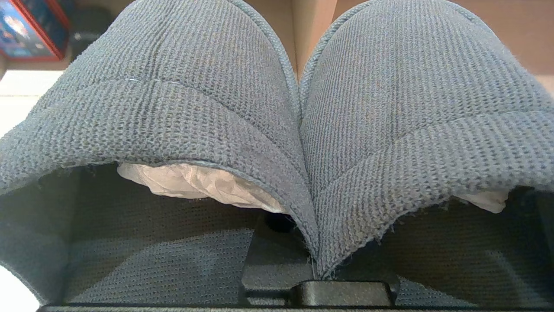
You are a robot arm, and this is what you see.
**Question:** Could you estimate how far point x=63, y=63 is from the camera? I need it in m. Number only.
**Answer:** 0.726

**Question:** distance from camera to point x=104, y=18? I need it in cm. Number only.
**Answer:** 74.8

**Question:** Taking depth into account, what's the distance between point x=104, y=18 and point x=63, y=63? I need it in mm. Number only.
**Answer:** 160

